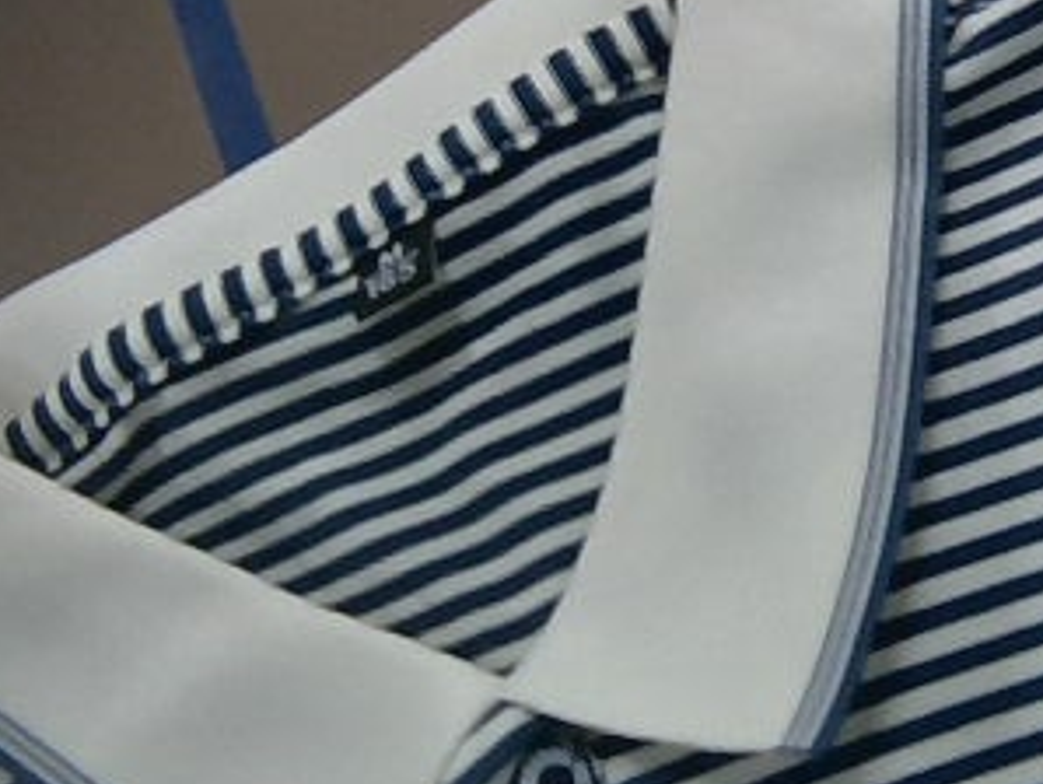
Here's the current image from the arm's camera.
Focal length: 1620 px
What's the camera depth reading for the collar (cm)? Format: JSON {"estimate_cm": 23.3}
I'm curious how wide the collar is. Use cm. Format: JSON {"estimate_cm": 16.1}
